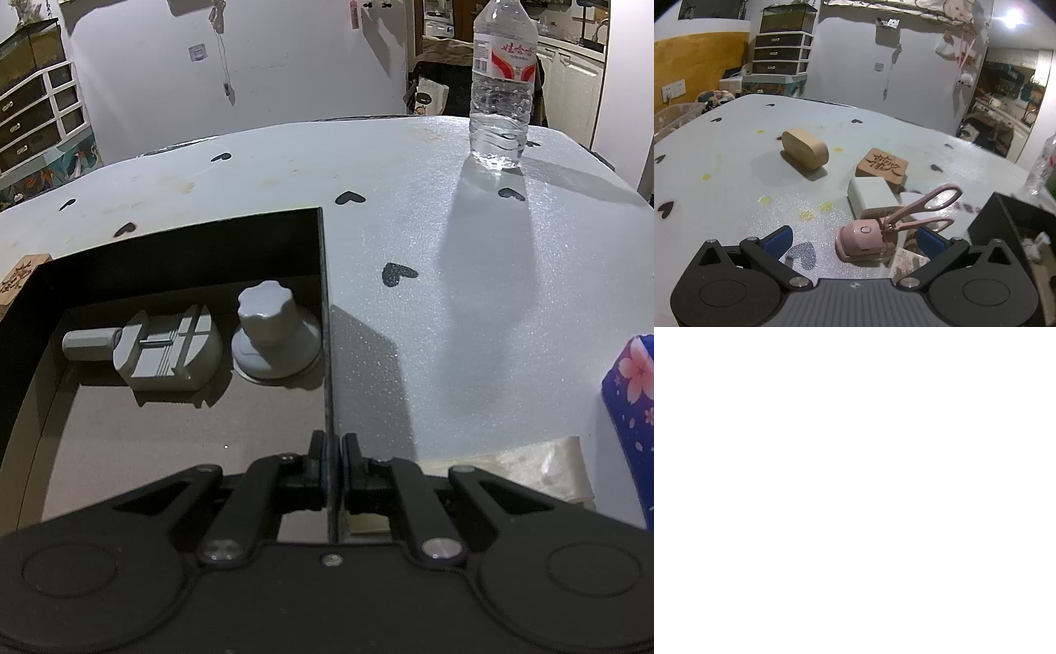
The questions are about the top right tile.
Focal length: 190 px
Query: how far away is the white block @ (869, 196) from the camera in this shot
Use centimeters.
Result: around 19.7cm
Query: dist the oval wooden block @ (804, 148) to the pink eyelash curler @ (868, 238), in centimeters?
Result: around 14.7cm
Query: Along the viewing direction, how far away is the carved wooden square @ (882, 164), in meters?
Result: around 0.272m
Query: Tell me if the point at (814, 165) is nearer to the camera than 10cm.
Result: no
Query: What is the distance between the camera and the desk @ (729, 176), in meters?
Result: around 0.215m
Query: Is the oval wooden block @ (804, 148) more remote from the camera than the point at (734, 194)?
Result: yes
